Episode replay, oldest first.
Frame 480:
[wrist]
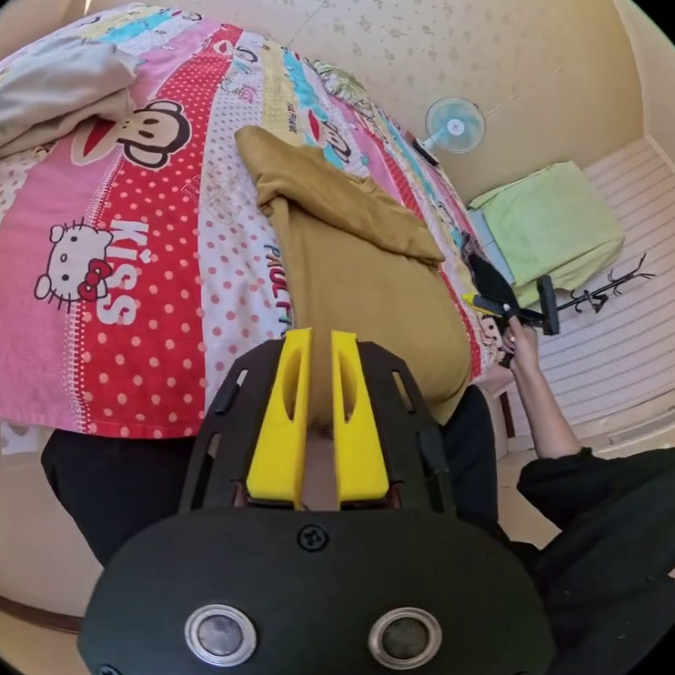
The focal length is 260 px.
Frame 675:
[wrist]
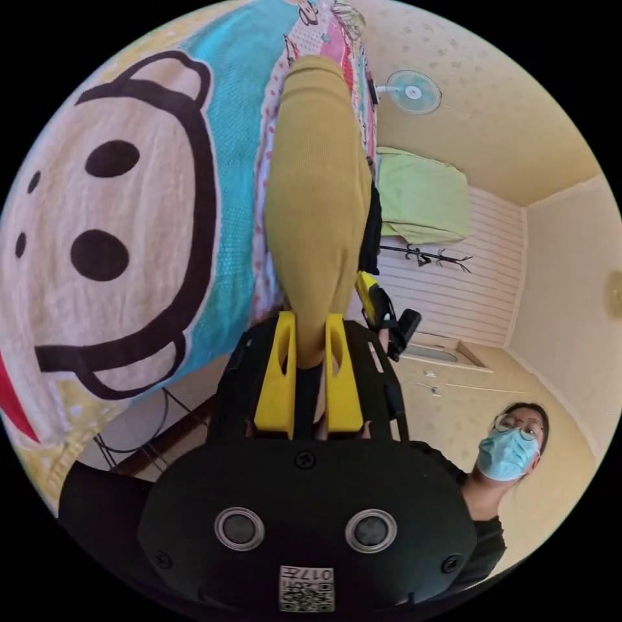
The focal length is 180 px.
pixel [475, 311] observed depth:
194.6 cm.
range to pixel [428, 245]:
187.1 cm.
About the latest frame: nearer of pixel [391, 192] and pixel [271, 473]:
Pixel [271, 473].
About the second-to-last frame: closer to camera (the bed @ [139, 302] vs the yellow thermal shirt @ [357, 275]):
The bed.
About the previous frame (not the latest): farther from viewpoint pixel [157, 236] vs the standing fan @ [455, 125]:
The standing fan @ [455, 125].
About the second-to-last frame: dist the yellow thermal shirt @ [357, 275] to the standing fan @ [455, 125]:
149.8 cm.
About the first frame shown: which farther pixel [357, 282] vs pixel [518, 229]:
Pixel [518, 229].
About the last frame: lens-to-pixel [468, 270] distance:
183.2 cm.
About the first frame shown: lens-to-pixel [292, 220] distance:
31.6 cm.
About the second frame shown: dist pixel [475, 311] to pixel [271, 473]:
296.5 cm.
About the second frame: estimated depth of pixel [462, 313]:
202.6 cm.
